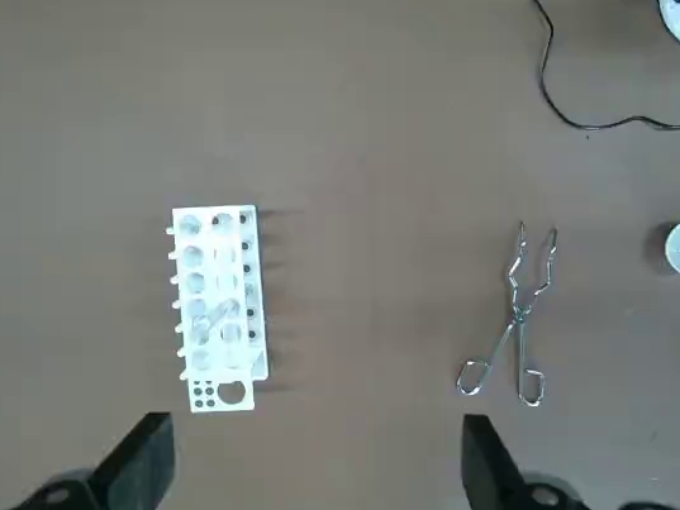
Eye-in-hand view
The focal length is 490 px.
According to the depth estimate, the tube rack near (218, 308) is 521 mm from the camera.
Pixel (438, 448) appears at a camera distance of 634 mm.
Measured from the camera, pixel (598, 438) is 628 mm away.
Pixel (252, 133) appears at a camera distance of 592 mm.
